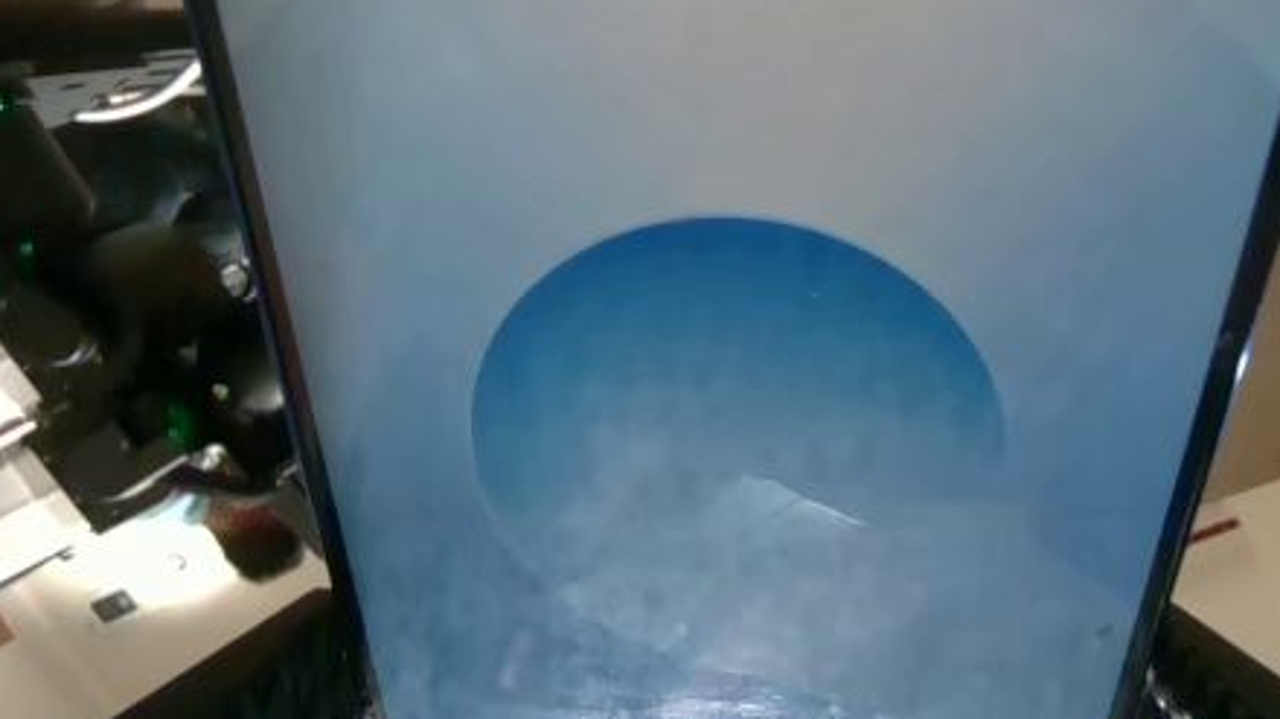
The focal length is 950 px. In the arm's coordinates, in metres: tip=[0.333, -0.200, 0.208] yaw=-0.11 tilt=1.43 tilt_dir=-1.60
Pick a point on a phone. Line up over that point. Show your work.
Phone: at (763, 100)
Where the gripper would land: (739, 644)
Error right in the picture ≈ 0.028 m
Error up in the picture ≈ 0.010 m
Picture right, in the arm's axes = (cos(yaw), sin(yaw)) = (cos(-0.11), sin(-0.11)) = (0.994, -0.110)
Picture up, in the arm's axes = (-sin(yaw), cos(yaw)) = (0.110, 0.994)
Move = error right · picture right + error up · picture up = 0.028 · (0.994, -0.110) + 0.010 · (0.110, 0.994) = (0.029, 0.007) m
Goal = tip + move = (0.333, -0.200) + (0.029, 0.007) = (0.362, -0.193) m
Distance to move = √(0.029² + 0.007²) = 0.030 m
Lined up before the move (within 0.02 m)? 0.030 ≥ 0.02, so no
